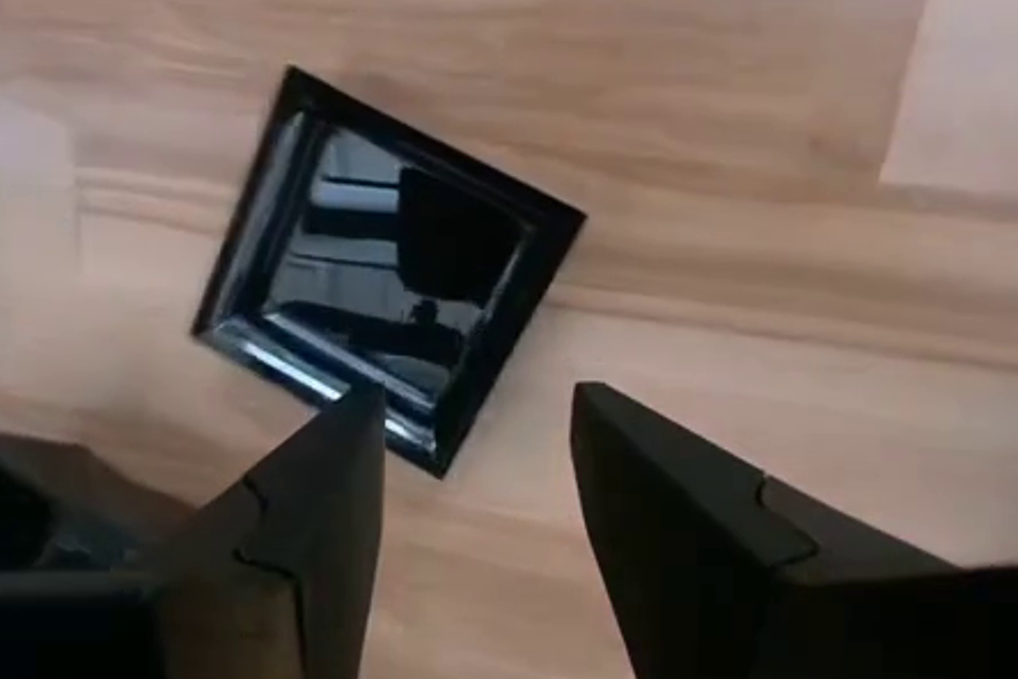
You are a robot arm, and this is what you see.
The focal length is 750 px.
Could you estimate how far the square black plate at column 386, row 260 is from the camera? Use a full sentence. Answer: The estimated depth of the square black plate at column 386, row 260 from the camera is 15.7 cm.
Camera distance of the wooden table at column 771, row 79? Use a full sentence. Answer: The range from the camera to the wooden table at column 771, row 79 is 13.5 cm.
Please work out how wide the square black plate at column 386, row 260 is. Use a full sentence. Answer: Measured across, the square black plate at column 386, row 260 comes to 6.5 cm.
